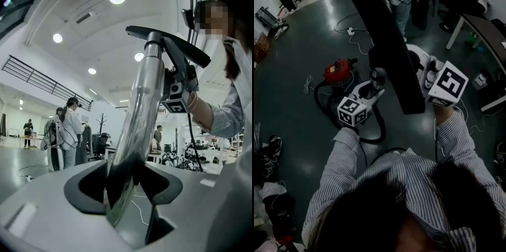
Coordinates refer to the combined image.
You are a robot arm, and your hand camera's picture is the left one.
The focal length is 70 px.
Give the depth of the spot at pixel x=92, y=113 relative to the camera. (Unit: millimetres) Maybe 5422 mm.
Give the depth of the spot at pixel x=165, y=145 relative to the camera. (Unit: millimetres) Maybe 6064 mm.
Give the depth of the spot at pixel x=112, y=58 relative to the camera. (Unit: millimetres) Maybe 3724 mm.
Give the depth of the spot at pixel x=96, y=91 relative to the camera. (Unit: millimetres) Maybe 6697 mm.
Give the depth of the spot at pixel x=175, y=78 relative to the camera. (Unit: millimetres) Maybe 150 mm.
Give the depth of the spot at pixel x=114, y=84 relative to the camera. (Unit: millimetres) Maybe 6348 mm.
